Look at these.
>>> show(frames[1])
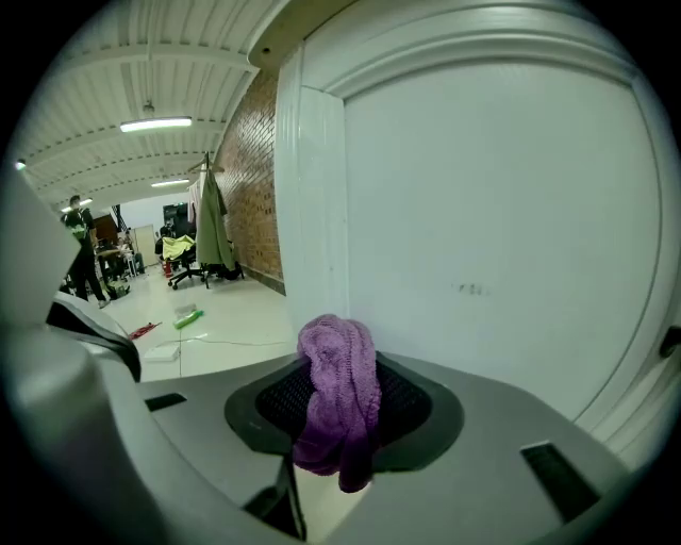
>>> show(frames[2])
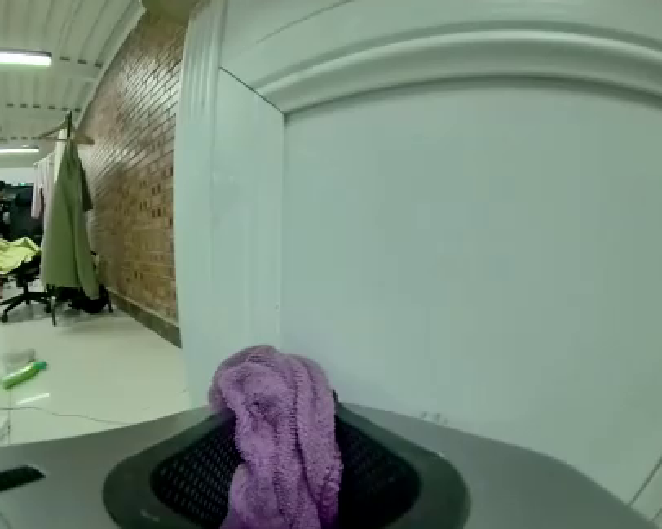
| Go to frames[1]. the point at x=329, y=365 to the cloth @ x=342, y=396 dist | 18 millimetres |
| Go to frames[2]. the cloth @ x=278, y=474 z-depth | 69 millimetres |
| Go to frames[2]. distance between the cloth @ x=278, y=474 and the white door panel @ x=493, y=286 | 98 millimetres |
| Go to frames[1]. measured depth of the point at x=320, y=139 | 100 millimetres |
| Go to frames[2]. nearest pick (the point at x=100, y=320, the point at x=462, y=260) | The point at x=462, y=260 |
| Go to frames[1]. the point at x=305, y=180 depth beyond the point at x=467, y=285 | 52 millimetres |
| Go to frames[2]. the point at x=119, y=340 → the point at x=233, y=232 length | 1463 millimetres |
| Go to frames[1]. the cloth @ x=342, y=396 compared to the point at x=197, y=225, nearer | The cloth @ x=342, y=396 |
